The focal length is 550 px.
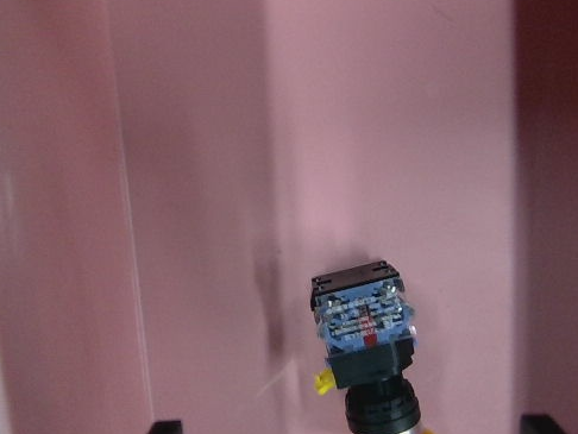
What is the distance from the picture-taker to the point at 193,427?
23.5 cm

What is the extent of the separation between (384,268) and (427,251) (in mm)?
23

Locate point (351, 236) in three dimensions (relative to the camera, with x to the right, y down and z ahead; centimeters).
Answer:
(2.6, 0.8, 22.5)

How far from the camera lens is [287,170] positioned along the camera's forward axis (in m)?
0.220

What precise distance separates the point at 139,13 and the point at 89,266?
97 mm

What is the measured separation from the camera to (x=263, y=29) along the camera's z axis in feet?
0.697

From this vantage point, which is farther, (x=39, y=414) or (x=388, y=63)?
(x=388, y=63)

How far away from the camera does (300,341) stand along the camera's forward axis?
0.230m

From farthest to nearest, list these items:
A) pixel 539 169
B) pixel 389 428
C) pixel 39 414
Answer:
pixel 539 169
pixel 389 428
pixel 39 414

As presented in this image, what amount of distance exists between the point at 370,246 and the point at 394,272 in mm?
28

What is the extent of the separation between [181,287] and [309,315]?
5.4 cm

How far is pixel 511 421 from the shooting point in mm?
238

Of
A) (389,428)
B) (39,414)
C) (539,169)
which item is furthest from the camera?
(539,169)

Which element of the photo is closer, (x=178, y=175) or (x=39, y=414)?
(x=39, y=414)

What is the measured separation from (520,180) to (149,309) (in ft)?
0.527

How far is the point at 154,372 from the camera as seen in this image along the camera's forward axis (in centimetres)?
23.1

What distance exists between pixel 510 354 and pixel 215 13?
185mm

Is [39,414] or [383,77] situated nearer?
[39,414]

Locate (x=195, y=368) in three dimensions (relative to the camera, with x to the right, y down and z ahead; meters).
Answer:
(-0.039, 0.063, 0.231)

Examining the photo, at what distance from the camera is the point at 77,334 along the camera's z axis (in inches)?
6.76

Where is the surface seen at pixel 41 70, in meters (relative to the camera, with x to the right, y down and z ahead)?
(-0.070, -0.041, 0.159)

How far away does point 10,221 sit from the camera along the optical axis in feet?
0.450

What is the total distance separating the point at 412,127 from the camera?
0.219 m
